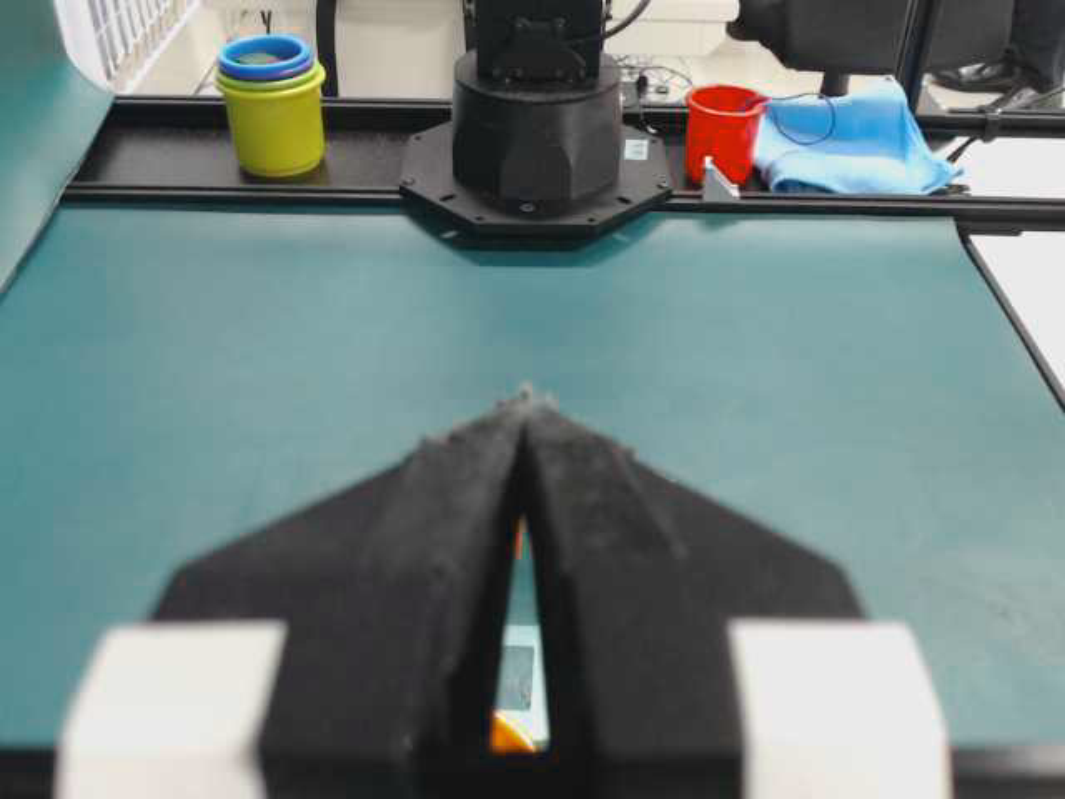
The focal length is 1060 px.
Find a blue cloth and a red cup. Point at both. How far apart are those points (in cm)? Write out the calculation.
Blue cloth: pixel (841, 140), depth ≈ 91.7 cm
Red cup: pixel (724, 132), depth ≈ 84.6 cm
Gap in the image plane ≈ 11.6 cm
Depth gap = 91.7 − 84.6 = 7.1 cm
Distance = √(gap in the image plane² + depth gap²) = √(11.6² + 7.1²) = 13.6 cm
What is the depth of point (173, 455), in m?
0.580
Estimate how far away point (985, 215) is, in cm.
82.4
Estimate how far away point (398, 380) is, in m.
0.643
